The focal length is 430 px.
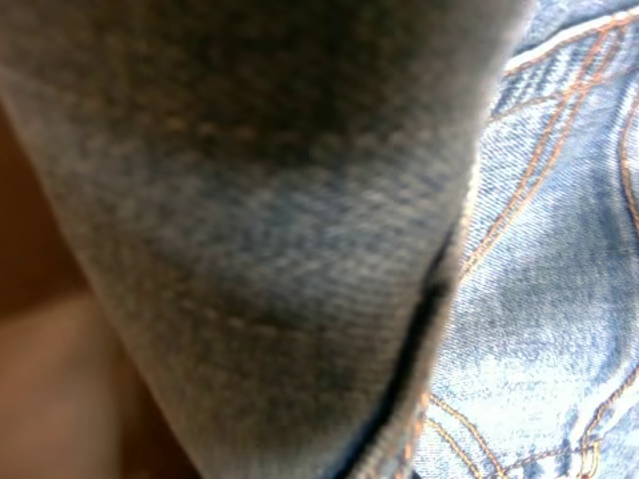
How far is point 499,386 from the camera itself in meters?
0.143

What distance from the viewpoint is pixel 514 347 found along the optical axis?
14.4 cm

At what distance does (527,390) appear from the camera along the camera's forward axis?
14.4cm

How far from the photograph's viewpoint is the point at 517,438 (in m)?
0.144

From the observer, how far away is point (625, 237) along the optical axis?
15.1 centimetres

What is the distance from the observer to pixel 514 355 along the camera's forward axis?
5.65 inches

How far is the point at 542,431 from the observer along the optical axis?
0.146m
